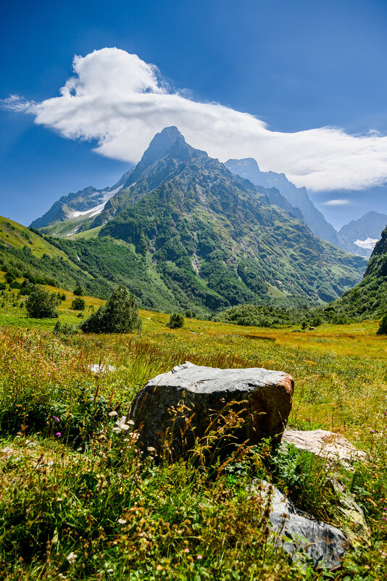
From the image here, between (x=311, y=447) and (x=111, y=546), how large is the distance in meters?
4.51

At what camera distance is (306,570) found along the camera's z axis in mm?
3029

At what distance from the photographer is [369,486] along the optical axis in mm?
4461

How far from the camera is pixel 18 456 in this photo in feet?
13.5

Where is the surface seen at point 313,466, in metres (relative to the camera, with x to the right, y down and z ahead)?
(2.20, 3.23, 4.68)

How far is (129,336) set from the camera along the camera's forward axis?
27297 millimetres

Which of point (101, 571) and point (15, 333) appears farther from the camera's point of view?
point (15, 333)

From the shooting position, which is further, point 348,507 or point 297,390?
point 297,390

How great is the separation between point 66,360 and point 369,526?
8.84 m

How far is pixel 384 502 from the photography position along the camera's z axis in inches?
162

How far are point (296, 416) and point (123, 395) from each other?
273 inches

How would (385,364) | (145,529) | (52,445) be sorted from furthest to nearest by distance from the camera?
(385,364) → (52,445) → (145,529)

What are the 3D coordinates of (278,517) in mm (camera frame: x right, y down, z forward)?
(1284, 3426, 3852)

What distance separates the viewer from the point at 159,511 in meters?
3.56

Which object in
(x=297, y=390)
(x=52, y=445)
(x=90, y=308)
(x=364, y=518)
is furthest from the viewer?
(x=90, y=308)

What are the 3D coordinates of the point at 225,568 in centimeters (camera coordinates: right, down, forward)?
(33, 287, 264)

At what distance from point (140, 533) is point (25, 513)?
1.75 m

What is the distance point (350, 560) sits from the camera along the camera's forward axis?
10.3ft

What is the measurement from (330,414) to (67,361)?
437 inches

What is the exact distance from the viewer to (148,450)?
17.3ft

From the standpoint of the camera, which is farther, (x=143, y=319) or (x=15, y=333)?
(x=143, y=319)

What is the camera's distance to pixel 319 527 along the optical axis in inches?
149

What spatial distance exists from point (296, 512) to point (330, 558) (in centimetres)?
81
